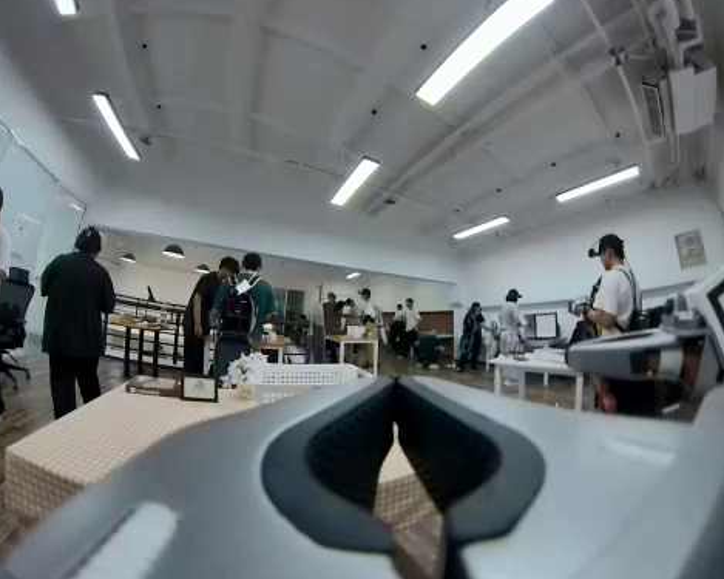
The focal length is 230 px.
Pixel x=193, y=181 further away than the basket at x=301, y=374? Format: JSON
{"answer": true}

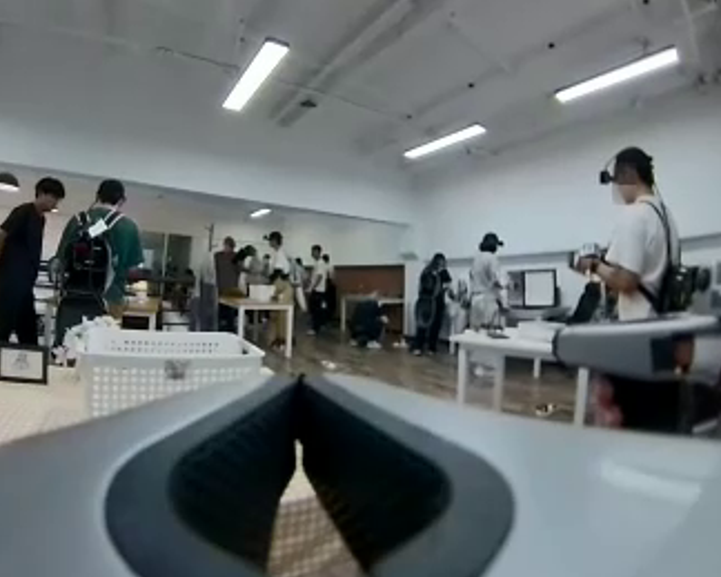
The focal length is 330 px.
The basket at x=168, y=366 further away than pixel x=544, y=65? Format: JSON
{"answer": false}

